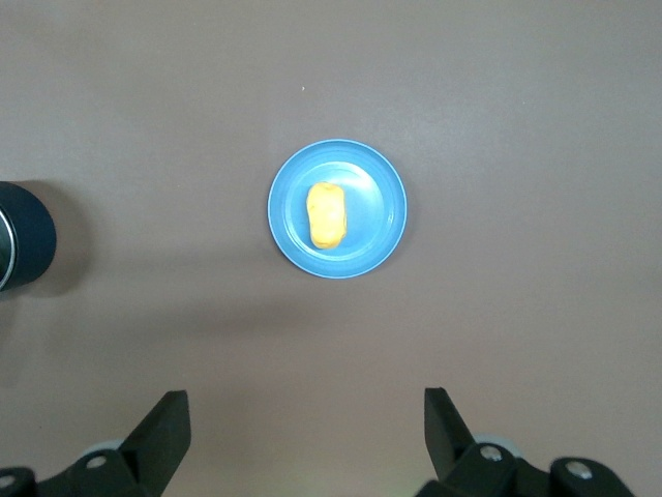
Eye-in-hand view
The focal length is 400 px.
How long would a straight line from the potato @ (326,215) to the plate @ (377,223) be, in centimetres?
8.7 cm

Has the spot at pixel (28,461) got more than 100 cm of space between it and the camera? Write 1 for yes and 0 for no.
0

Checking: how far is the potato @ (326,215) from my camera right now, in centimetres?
54.1 cm

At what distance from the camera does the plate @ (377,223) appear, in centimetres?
58.7 cm

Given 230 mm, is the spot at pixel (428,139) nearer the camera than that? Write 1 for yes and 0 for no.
0

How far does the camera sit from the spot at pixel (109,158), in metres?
0.583 m

